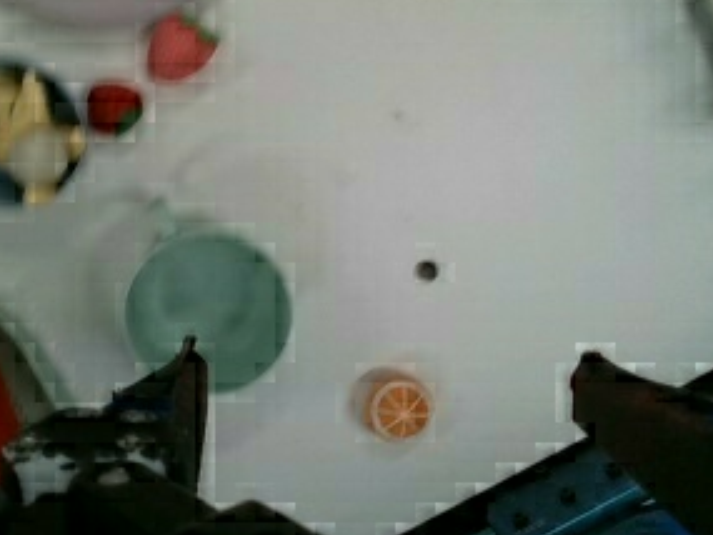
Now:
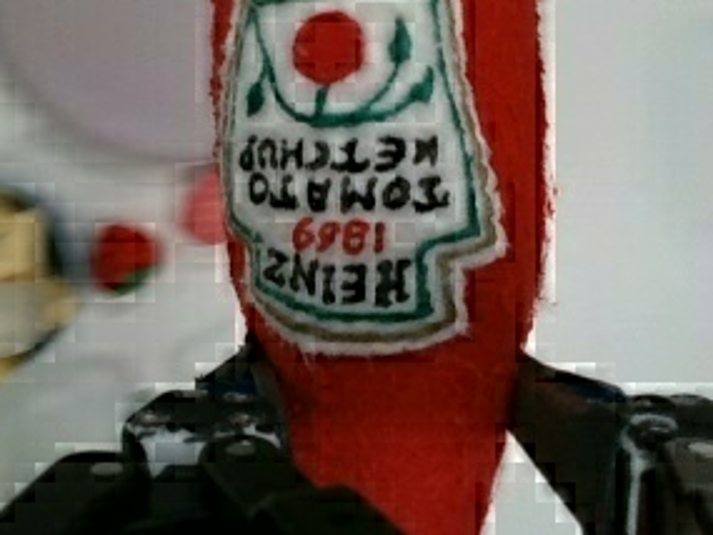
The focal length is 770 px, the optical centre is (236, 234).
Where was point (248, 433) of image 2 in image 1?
on the gripper
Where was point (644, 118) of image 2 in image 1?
[563, 270]
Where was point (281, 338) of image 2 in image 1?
moved
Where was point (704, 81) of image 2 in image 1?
[602, 232]
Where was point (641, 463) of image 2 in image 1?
on the gripper
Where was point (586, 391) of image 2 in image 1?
on the gripper
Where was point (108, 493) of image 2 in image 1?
on the gripper
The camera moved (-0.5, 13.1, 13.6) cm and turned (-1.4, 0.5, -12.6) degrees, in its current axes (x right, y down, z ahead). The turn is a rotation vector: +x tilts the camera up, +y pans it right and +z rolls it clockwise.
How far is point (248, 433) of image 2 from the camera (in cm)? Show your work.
Same point in image 1: it moves with the camera, so can't triangulate
Depth ~ 11.4 cm
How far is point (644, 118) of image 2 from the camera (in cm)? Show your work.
Same point in image 1: (563, 270)
Lens distortion: small
Corrected for the turn = (563, 270) rotated by (1.4, -0.5, 12.6) degrees = (541, 321)
Shift in y = 321 - 118 = 203 px
Pixels from centre = 321 - 234 = 87 px
Depth = (focal length * move down - pixels from centre * move ahead) / shift = (770 * 13.1 - 87 * 13.6) / 203 = (10087 - 1183.2) / 203 = 8903.8 / 203 = 43.9 cm
